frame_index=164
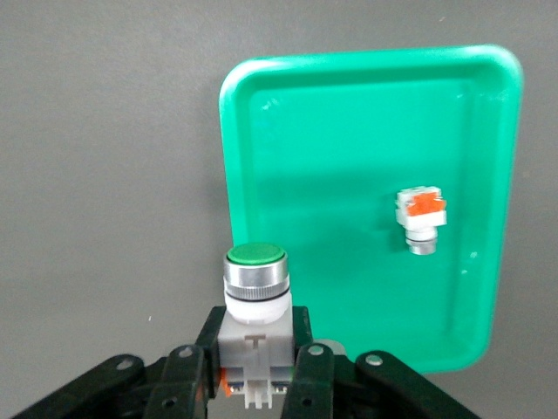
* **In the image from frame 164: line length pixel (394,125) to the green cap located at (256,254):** 23.4 centimeters.
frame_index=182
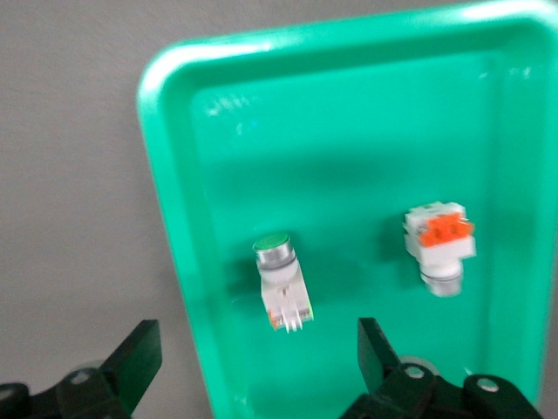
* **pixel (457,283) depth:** 24.3 centimeters.
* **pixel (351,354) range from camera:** 28.7 centimeters.
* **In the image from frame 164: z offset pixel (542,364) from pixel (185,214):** 7.4 centimeters.
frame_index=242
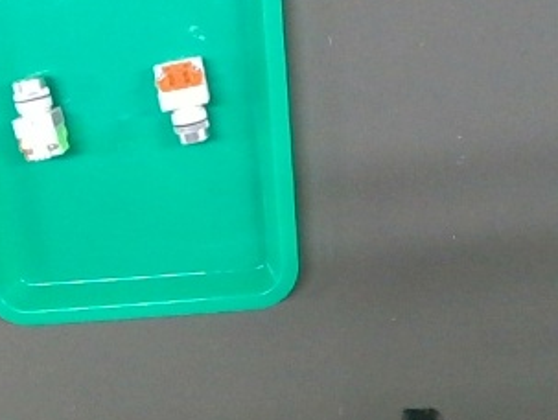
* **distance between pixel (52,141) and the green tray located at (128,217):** 9.5 centimeters.
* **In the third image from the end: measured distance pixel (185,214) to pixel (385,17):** 26.0 centimeters.
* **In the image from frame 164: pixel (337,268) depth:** 36.1 centimeters.
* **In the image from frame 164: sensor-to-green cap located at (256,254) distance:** 14.9 centimeters.
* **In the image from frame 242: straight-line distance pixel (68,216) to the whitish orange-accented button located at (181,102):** 14.5 centimeters.
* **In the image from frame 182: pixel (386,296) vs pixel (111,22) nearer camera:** Pixel (111,22).
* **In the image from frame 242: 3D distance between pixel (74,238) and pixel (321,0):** 28.1 centimeters.
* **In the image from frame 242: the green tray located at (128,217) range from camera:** 59.4 centimeters.
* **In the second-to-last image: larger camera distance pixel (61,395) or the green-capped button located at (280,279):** The green-capped button located at (280,279).
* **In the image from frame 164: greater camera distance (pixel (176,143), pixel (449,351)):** Pixel (449,351).
